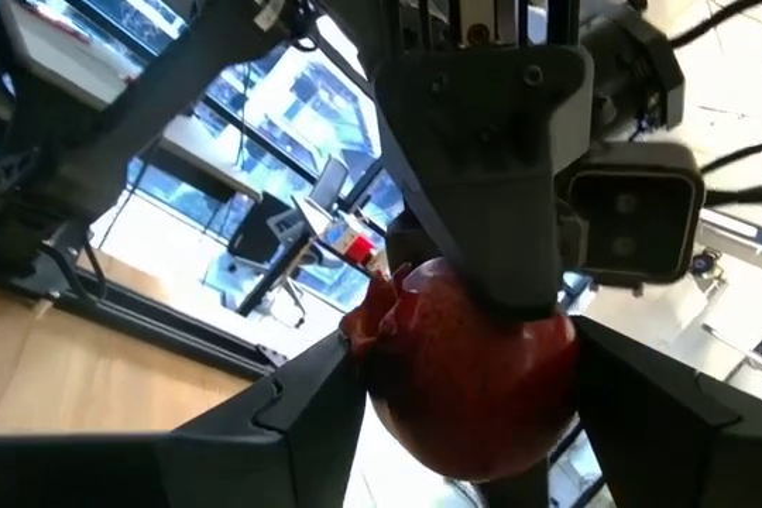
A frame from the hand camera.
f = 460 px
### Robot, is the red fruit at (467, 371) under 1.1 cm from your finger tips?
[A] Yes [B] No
[B]

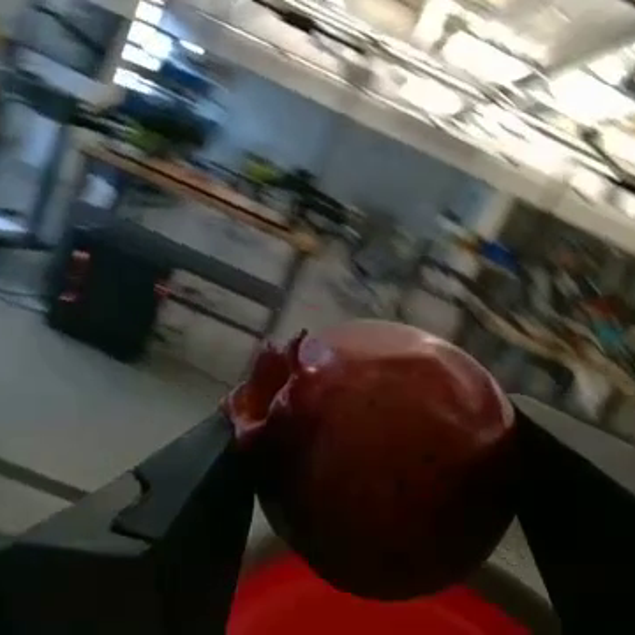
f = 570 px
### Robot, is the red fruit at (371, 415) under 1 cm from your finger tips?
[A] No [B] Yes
[A]

